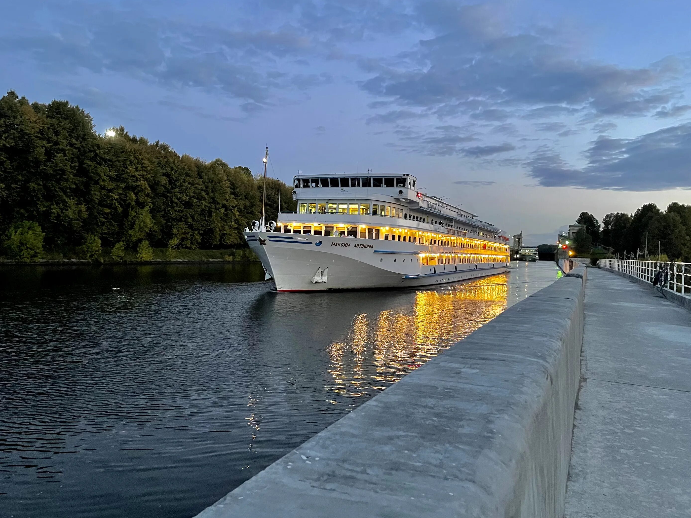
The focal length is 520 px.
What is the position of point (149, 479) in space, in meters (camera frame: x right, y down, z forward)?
(-2.73, 3.07, 7.26)

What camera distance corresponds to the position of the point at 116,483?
716 centimetres

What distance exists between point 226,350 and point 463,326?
10.7m

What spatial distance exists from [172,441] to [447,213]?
48.2 m

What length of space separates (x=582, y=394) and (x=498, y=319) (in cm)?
140

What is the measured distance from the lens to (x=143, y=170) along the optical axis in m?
72.2

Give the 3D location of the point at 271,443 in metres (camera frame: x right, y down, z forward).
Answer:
(-1.21, 3.02, 8.58)

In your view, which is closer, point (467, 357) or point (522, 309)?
point (467, 357)

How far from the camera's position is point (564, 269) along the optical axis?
7302 centimetres

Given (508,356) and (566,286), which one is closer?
(508,356)

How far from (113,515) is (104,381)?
20.6 ft

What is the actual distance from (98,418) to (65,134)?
61170mm

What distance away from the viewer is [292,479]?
187 centimetres

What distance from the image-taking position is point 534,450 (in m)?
2.57

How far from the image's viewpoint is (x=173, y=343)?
16772 millimetres

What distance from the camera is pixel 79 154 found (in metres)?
63.5

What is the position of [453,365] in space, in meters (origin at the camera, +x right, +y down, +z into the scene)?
(0.78, 0.78, 3.82)

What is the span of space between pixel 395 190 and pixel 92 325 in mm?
26999

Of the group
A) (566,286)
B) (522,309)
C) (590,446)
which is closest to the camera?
(590,446)

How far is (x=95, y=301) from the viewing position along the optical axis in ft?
87.3

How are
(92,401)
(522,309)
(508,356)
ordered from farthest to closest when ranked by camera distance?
1. (92,401)
2. (522,309)
3. (508,356)

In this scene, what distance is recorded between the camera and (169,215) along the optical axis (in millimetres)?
78679
